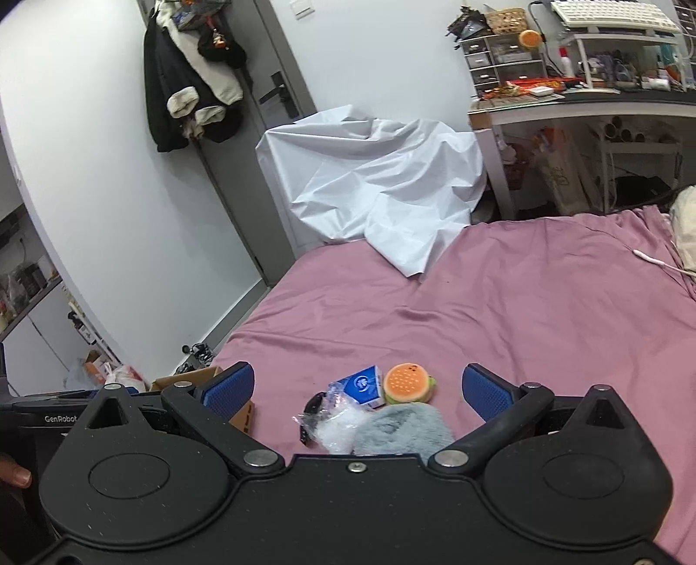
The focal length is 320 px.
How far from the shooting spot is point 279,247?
1.743 metres

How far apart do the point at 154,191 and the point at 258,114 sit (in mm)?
637

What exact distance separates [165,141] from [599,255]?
168.2 cm

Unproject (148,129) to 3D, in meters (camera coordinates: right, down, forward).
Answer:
(-1.044, -0.789, 1.244)

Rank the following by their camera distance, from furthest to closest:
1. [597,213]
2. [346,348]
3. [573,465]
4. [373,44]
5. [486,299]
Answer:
[373,44]
[597,213]
[346,348]
[486,299]
[573,465]

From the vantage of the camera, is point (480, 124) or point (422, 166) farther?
point (422, 166)

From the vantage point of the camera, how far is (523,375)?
1.057 ft

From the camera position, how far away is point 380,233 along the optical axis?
0.747m

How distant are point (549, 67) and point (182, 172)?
168.1 cm

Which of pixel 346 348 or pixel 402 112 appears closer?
pixel 346 348

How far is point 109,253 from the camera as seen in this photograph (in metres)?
1.151

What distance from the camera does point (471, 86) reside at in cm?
87.3

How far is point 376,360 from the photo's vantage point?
1.481ft

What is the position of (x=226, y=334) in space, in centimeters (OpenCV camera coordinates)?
(-70.8, 26.1, 167.0)

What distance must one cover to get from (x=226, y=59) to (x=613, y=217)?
1465mm

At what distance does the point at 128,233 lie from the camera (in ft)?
4.045

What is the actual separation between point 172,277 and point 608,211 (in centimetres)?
182.4

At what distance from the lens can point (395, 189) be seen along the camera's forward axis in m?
0.820

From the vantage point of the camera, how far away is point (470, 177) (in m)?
0.723

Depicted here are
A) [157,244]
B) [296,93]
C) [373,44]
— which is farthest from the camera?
[157,244]

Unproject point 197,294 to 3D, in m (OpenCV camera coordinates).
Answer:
(-0.832, 0.042, 1.562)

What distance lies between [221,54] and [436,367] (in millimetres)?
1409

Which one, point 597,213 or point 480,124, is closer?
point 480,124
